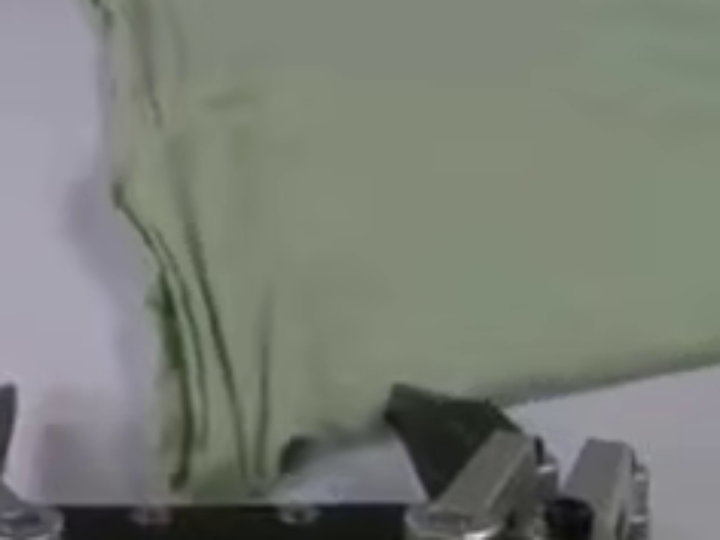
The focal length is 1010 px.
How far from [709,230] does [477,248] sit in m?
0.064

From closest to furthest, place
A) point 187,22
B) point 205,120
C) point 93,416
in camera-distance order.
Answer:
point 93,416 < point 205,120 < point 187,22

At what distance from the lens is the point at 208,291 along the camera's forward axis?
274 mm

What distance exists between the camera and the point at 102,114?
1.138 ft

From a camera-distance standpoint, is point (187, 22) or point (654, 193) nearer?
point (654, 193)

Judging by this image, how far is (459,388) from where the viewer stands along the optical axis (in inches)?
9.95

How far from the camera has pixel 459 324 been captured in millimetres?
270

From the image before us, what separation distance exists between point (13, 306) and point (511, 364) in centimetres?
13.0

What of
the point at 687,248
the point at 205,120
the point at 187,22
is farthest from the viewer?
the point at 187,22

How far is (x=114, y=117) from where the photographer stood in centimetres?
34.3

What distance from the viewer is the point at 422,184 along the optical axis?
319 millimetres

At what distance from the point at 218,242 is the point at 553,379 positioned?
0.097 m

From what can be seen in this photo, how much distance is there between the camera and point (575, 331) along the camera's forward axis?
0.271 metres

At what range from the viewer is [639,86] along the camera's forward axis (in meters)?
0.369

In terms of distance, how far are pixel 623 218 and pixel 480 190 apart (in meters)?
0.040

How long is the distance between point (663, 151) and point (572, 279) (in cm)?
7.4

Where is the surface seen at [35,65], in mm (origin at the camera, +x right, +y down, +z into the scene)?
(-126, -79, 375)

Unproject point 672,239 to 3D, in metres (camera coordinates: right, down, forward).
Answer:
(0.084, -0.009, 0.302)

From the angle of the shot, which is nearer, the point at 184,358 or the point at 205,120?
the point at 184,358

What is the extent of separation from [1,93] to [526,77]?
191mm

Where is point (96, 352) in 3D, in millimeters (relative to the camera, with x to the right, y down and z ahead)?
(-68, 22, 255)

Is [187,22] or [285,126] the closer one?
[285,126]

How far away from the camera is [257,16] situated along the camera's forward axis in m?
0.406
